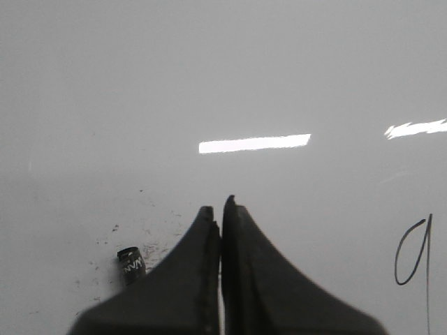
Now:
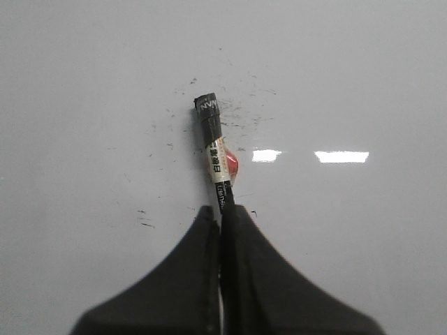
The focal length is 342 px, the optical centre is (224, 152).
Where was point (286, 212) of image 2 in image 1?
out of view
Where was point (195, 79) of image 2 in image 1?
[117, 226]
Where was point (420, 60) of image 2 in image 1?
[333, 182]
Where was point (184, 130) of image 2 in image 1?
[111, 282]
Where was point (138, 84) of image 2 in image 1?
[55, 239]
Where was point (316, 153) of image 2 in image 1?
hidden
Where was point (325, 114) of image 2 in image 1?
hidden
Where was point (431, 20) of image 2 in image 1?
[341, 142]
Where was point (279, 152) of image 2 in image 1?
hidden
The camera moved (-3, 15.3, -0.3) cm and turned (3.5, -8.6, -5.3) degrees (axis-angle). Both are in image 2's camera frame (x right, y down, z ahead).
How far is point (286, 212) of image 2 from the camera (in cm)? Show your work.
Match in image 1: out of view, so can't triangulate
Depth ≈ 32.3 cm
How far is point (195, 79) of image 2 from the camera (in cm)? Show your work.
Match in image 1: (117, 226)
Lens distortion: small
With the camera's turn undone = (117, 226) rotated by (-3.5, 8.6, 5.3) degrees = (163, 237)
Parallax in y = 237 - 79 = 158 px
Pixels from centre = 237 - 152 = 85 px
Depth = (focal length × move down - pixels from centre × move ahead) / parallax = (342 × 15.3 - 85 × (-0.3)) / 158 = (5232.6 - (-25.5)) / 158 = 5258.1 / 158 = 33.3 cm
